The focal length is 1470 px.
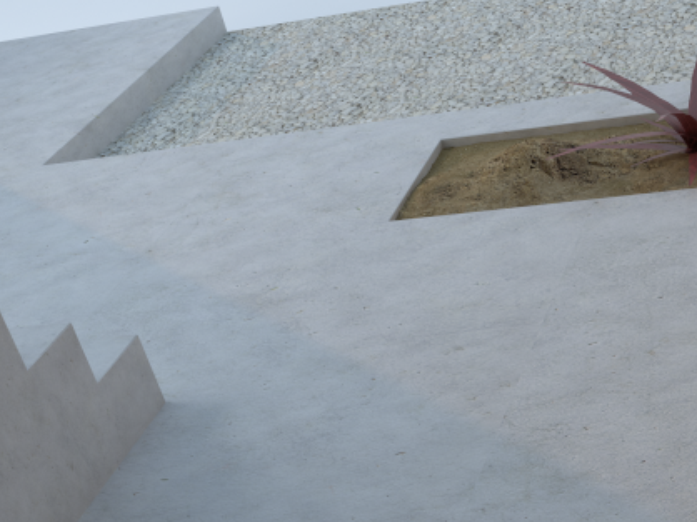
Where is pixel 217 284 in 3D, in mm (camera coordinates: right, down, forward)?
(-345, 67, 4032)

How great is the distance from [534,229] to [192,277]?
955 millimetres

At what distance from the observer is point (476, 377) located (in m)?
3.20

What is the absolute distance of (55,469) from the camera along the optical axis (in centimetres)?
307

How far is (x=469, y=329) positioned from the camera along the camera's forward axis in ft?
11.2

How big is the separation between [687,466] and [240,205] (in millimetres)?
2120

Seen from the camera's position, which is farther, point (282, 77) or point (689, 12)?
point (282, 77)

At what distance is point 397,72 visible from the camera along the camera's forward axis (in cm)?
562

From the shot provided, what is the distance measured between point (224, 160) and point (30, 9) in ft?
22.2

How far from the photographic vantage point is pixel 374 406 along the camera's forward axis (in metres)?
3.21

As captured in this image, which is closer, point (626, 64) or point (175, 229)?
point (175, 229)

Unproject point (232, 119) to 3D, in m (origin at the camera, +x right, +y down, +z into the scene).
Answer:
(-0.41, -0.50, 5.64)

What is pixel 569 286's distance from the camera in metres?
3.47

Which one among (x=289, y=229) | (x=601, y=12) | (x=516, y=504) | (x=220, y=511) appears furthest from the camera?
(x=601, y=12)

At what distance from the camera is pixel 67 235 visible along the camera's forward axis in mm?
4662

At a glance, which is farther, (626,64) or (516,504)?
(626,64)

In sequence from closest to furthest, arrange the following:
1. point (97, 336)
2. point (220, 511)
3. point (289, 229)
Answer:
point (220, 511), point (97, 336), point (289, 229)

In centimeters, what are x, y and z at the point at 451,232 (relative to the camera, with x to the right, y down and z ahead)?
(27, -7, 393)

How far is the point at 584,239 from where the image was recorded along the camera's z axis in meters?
3.68

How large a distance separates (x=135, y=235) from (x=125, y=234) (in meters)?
0.05

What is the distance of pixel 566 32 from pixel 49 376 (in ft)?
9.85

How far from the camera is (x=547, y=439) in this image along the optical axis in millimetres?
2898

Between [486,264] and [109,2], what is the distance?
7.59m
